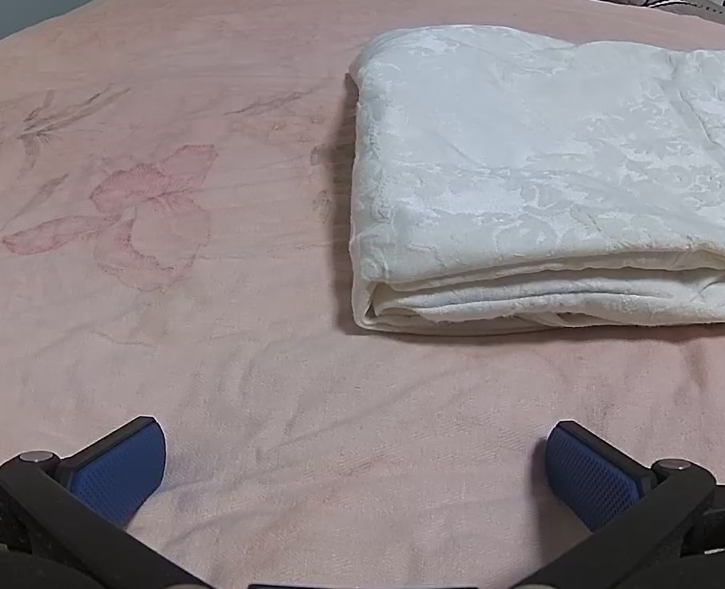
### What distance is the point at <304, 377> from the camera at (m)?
About 0.152m.

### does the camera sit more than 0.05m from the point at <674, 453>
Yes.

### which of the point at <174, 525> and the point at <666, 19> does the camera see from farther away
The point at <666, 19>.

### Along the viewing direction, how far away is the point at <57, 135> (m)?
About 0.266m.

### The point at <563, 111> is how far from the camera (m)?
About 0.240m.

